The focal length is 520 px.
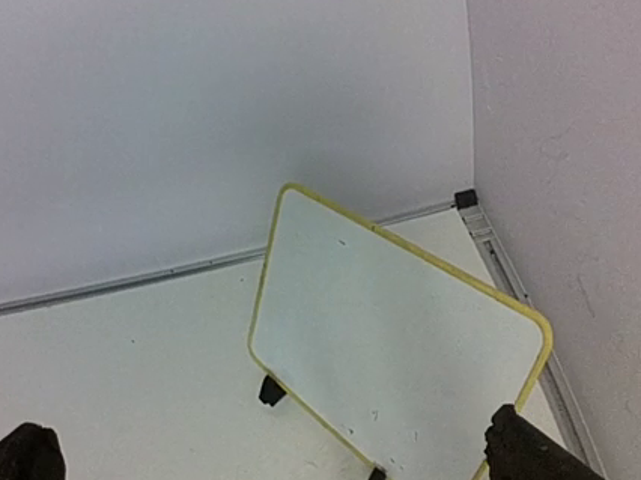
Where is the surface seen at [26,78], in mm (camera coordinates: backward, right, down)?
(-525, -348, -188)

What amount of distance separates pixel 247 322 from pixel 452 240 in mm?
284

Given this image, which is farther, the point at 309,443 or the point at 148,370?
the point at 148,370

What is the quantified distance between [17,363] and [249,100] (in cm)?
50.4

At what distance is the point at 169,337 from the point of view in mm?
642

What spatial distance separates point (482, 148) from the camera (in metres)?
0.649

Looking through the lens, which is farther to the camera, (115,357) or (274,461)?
(115,357)

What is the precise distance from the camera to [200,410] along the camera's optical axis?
559 millimetres

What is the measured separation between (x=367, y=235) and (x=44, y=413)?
481 mm

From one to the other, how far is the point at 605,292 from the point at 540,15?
0.784ft

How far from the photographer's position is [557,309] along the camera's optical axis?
1.670ft

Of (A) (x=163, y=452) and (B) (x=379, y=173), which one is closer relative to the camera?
(A) (x=163, y=452)

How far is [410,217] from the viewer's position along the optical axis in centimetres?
72.2

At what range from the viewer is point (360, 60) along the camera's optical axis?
0.574 meters

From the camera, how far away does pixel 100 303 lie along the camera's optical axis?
71.2 cm

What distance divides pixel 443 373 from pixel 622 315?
0.516ft

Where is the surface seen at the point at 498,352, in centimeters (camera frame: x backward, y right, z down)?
(-35.3, 12.8, 8.1)

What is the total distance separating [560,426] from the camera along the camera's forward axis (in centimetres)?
46.2

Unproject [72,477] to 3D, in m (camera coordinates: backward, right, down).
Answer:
(-0.512, -0.278, 0.283)

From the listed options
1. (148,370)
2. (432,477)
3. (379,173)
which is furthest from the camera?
(379,173)

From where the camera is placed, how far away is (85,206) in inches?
26.22

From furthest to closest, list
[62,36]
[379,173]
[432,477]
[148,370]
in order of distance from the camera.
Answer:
[379,173] > [148,370] > [62,36] > [432,477]

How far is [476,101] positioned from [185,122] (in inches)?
14.25
